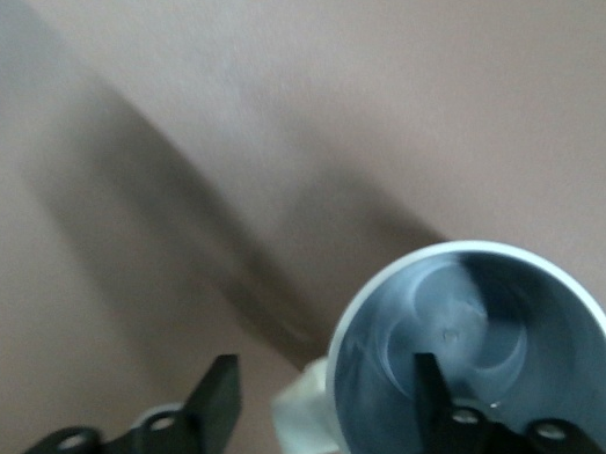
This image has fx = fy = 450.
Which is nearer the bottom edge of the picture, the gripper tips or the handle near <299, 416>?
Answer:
The handle near <299, 416> is nearer the bottom of the picture than the gripper tips.
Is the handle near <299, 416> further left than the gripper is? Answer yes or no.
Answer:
Yes.
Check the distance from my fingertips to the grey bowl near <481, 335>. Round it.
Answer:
Around 7 centimeters to the grey bowl near <481, 335>.
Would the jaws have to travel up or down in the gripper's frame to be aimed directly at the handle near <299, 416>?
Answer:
Move the gripper down.
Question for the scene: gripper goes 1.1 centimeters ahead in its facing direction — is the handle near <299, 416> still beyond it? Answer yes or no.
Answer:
Yes.
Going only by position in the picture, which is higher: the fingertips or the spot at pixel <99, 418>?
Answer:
The fingertips are higher in the picture.
